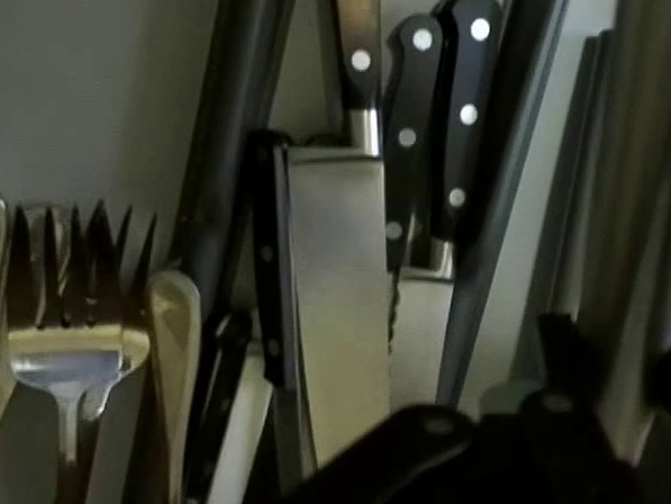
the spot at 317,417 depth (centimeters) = 34.9
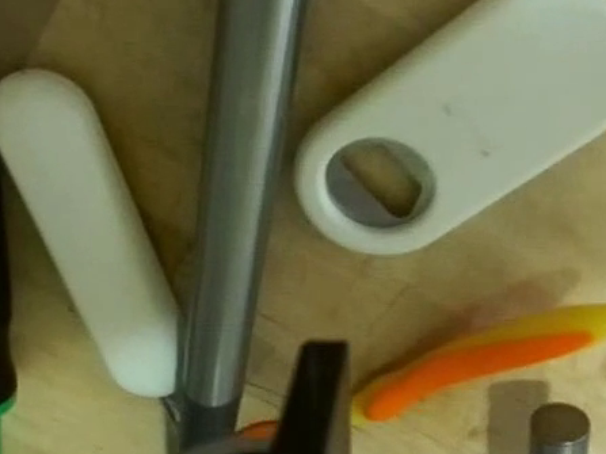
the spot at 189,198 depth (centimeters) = 29.5
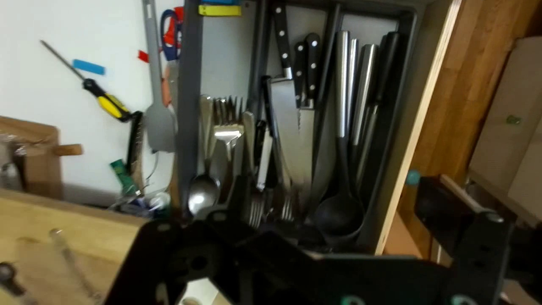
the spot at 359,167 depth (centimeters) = 52.8
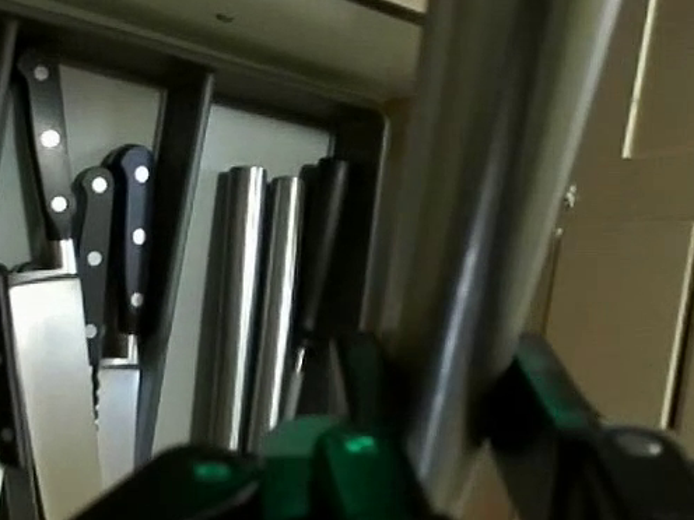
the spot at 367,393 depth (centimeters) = 14.4
